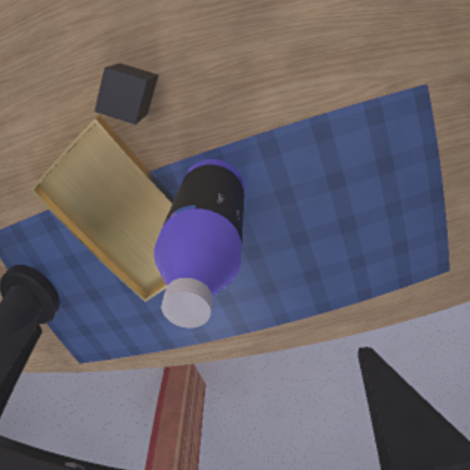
* **the block at (125, 92) left-right offset relative to the gripper:** left 0.09 meters
* **finger-to-tray at (109, 204) gap:** 0.31 meters
* **the bottle at (201, 241) fingertip range:** 0.13 meters
* **the surface at (455, 155) left-right relation to gripper:** right
